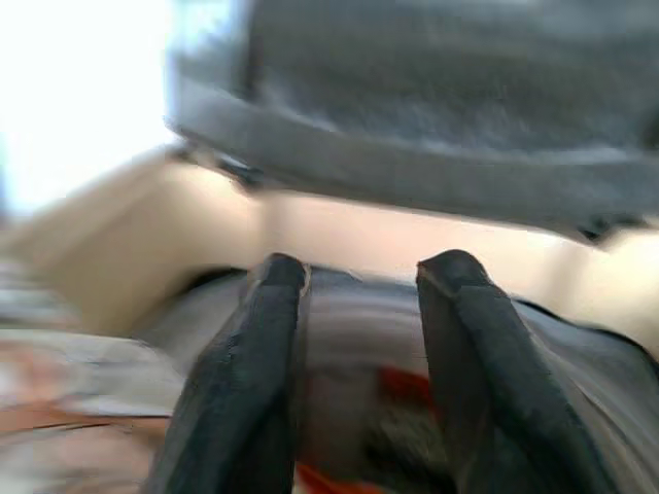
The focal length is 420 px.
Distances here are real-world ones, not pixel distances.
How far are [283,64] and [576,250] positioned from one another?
28.7cm

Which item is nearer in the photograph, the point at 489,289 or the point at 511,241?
the point at 489,289

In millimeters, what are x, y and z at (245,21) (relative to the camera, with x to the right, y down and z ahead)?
(-66, -173, 325)

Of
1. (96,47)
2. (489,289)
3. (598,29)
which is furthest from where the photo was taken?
(96,47)

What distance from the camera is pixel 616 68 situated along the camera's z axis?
1.035ft

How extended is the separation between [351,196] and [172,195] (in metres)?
0.153

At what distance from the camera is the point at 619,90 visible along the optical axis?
0.320 meters

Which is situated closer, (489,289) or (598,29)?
(489,289)

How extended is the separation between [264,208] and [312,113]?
9.2cm

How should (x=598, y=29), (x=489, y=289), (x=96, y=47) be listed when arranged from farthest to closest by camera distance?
(x=96, y=47), (x=598, y=29), (x=489, y=289)

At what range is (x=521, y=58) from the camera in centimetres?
32.1

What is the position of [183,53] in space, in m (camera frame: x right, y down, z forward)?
(-0.117, -0.152, 0.333)

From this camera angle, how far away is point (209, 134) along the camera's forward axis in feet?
1.170

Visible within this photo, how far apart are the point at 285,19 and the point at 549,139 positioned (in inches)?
9.11

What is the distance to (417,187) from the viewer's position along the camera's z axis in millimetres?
353

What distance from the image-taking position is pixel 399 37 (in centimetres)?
32.6

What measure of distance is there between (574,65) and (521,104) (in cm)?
4.5

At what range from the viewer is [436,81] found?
1.096 feet

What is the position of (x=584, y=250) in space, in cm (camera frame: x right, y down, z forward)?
(21.2, 0.7, 34.6)

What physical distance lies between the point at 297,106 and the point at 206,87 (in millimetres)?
76

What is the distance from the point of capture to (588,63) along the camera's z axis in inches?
12.46

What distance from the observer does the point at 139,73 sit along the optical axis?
0.448 metres
